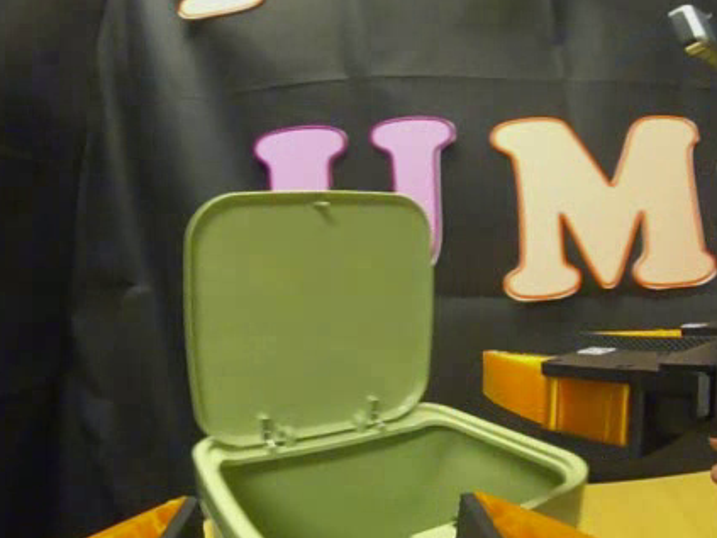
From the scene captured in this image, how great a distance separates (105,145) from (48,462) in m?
0.596

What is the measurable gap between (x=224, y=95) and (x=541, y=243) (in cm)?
53.5

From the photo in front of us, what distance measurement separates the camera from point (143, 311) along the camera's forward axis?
81.2 cm

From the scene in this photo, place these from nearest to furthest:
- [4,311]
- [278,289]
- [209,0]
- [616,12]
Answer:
[278,289], [4,311], [616,12], [209,0]

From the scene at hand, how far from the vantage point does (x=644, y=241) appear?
0.668m

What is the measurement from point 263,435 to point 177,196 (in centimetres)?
56.1

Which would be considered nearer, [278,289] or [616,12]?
[278,289]

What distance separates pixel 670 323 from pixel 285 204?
614 mm

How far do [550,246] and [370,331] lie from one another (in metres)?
0.412

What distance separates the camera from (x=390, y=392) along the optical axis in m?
0.395

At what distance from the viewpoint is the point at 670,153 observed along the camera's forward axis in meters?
0.659

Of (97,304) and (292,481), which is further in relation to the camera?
(97,304)

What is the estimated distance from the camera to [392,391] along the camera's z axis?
39.5 cm

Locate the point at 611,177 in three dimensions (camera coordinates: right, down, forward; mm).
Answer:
(353, -142, 677)

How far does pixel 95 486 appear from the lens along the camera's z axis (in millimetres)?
781

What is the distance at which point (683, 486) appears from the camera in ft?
1.957

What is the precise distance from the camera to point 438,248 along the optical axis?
0.722 metres

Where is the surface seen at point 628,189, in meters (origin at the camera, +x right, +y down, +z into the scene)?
(0.377, -0.124, 0.671)

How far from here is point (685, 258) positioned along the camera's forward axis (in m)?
0.657

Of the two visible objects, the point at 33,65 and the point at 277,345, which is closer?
the point at 277,345

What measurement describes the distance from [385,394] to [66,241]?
2.077ft

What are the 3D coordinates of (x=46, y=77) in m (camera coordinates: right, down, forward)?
(-0.478, -0.336, 0.675)

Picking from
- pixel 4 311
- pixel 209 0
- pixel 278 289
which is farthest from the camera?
pixel 209 0
